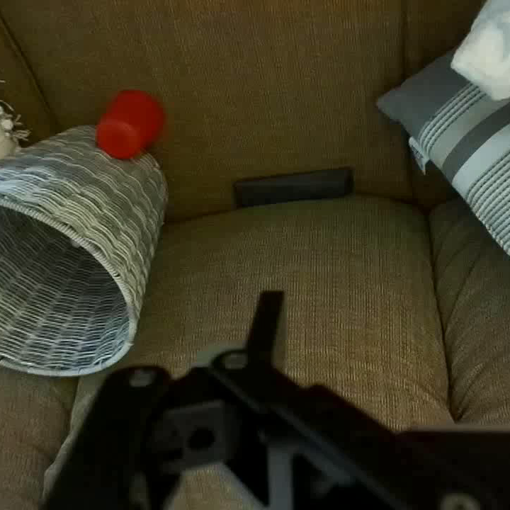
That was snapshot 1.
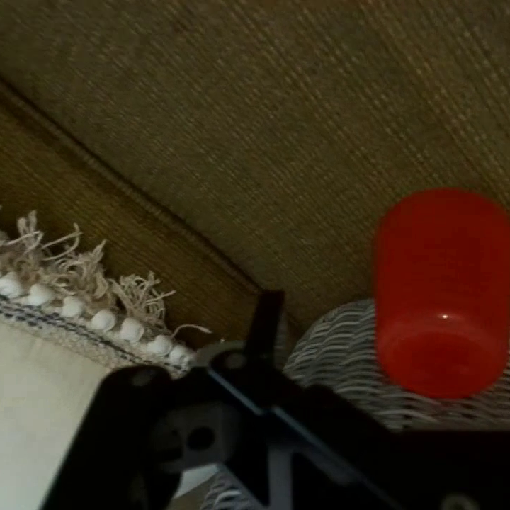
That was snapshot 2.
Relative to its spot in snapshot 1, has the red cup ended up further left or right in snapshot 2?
Right
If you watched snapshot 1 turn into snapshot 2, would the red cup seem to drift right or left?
Right
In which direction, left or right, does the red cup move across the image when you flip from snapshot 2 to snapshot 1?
Left
